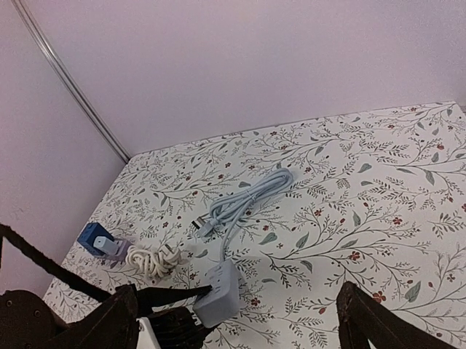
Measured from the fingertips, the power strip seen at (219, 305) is 6.0 inches away.
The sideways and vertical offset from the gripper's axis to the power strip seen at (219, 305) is 0.6 inches left and 4.9 inches down.
